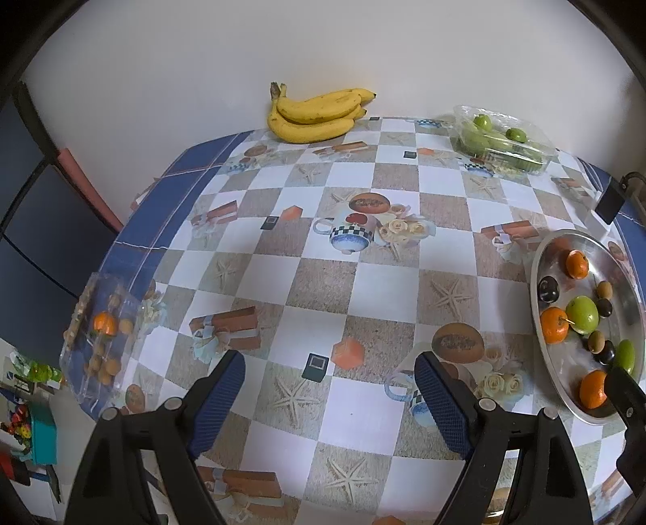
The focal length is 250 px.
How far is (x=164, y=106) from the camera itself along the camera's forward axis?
45.8 centimetres

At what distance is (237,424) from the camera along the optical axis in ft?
0.675

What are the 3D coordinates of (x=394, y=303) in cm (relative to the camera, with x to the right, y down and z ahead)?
(6.6, 1.9, 24.0)

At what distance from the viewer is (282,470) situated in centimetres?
17.8

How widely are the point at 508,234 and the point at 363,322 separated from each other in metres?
0.220

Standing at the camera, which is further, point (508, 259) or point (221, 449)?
point (508, 259)

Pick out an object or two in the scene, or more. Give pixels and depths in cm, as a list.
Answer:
- plate [539,259]: 19.1 cm

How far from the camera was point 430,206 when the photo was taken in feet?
0.956

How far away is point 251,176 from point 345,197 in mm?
191

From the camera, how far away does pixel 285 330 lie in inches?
9.73

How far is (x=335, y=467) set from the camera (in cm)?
17.3

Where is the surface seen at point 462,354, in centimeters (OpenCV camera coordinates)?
(12.5, 6.5, 20.0)

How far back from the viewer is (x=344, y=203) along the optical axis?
0.320 meters

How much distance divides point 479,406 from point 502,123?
20.71 inches

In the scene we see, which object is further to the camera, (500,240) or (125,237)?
(125,237)

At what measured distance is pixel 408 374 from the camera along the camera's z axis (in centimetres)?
20.2

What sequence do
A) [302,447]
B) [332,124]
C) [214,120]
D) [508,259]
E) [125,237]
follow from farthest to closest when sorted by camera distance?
[214,120]
[125,237]
[332,124]
[508,259]
[302,447]

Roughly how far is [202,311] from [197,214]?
20.1 centimetres
